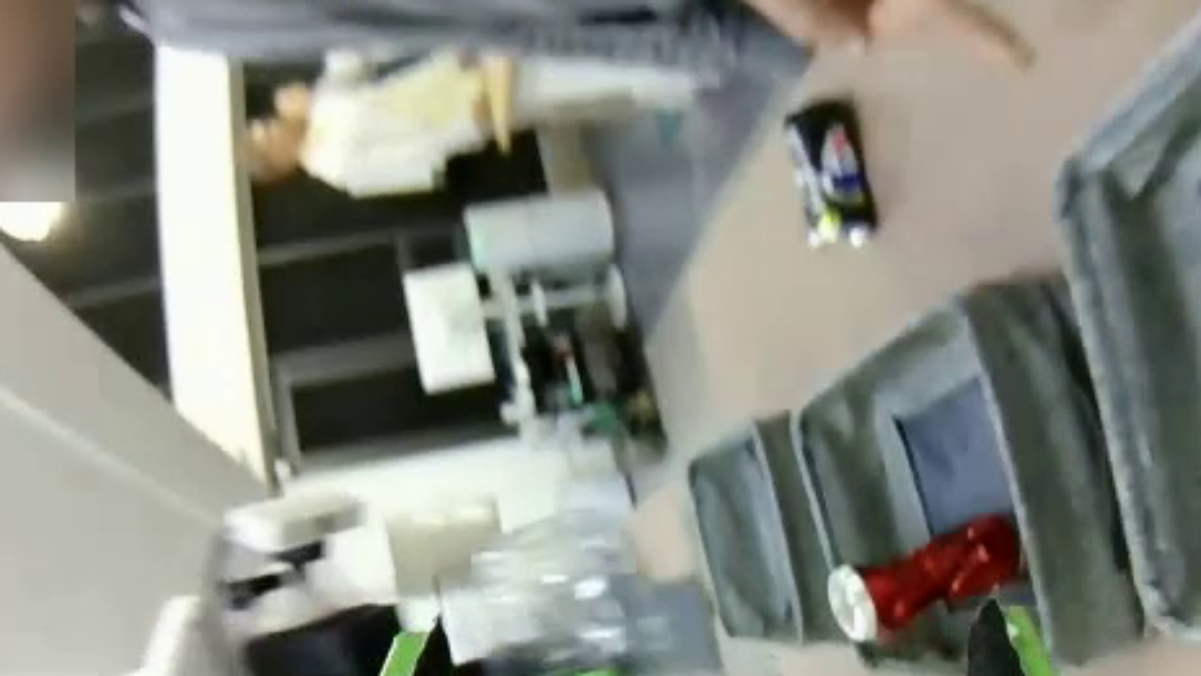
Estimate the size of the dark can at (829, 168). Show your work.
Physical size ≈ 11.2 cm
Opposite edges: (815, 102), (845, 241)
Apparent size = √((845 − 815)² + (241 − 102)²) = 142 px
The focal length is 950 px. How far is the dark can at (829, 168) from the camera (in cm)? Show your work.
Distance = focal length × physical size ÷ apparent size = 950 × 11.2 ÷ 142 = 74.9 cm
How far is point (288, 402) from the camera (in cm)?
608.8
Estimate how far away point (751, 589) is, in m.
1.083
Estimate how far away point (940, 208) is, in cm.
62.8
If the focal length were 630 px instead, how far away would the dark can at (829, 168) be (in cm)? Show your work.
Distance = focal length × physical size ÷ apparent size = 630 × 11.2 ÷ 142 = 49.7 cm
